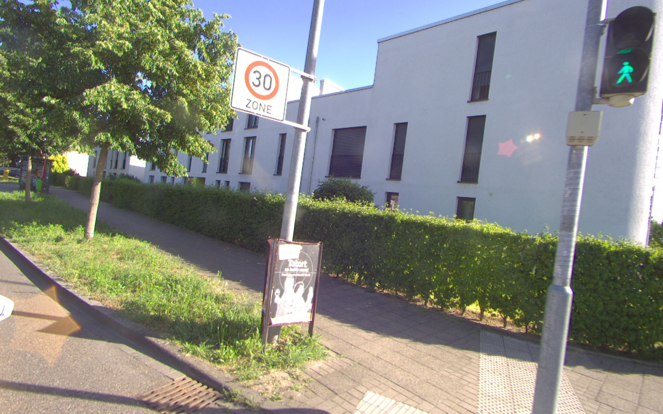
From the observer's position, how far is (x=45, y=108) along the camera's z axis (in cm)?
1366

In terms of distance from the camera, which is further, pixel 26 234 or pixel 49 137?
pixel 49 137

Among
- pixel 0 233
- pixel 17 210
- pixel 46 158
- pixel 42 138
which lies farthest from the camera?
pixel 46 158

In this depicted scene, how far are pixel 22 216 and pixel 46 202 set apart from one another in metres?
6.38

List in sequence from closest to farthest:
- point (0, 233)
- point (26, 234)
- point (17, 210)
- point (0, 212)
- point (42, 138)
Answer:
point (26, 234) → point (0, 233) → point (0, 212) → point (17, 210) → point (42, 138)

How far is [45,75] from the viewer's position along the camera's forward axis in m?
7.67

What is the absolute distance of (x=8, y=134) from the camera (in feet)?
44.5

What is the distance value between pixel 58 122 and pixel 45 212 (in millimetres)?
4544

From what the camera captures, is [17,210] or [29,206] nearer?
[17,210]

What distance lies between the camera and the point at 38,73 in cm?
776

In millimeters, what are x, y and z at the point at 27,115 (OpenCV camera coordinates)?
(-12396, -3956, 13815)

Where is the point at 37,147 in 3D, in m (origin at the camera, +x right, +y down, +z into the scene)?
(-12.39, -2.76, 14.26)

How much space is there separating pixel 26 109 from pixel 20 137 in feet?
6.12

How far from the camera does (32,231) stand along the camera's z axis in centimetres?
808

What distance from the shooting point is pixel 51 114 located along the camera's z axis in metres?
13.6

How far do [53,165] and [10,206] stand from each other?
15.8 m

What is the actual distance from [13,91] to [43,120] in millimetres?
1639

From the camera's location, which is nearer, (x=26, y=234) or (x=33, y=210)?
(x=26, y=234)

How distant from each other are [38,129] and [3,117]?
159cm

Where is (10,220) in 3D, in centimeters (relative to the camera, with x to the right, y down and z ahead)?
(-929, 13, 983)

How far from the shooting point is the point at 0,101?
44.3 feet

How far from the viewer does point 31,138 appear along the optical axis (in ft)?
44.7

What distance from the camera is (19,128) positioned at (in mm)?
13116
